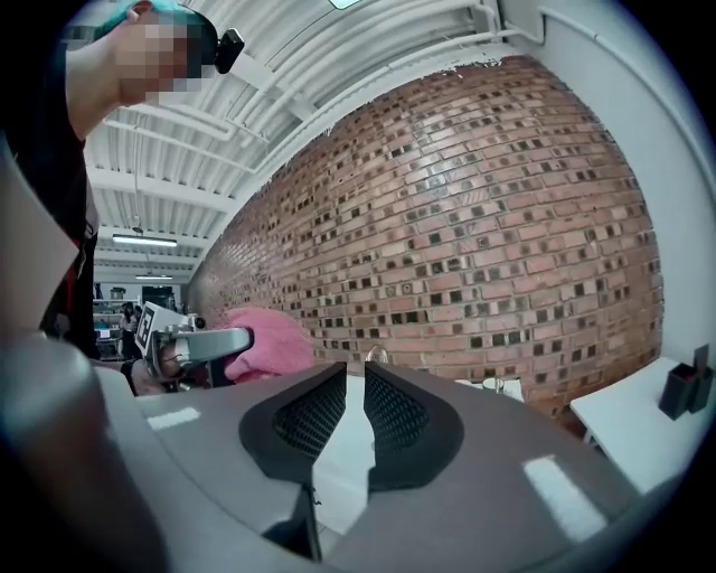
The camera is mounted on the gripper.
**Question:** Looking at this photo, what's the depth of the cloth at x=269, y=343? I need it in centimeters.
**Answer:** 16.9 centimeters

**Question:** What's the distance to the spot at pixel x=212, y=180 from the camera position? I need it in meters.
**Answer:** 1.612 meters

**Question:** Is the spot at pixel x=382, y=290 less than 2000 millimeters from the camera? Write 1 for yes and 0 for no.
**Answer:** 1

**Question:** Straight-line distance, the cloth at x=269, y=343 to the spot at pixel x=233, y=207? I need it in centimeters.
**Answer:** 259.7 centimeters

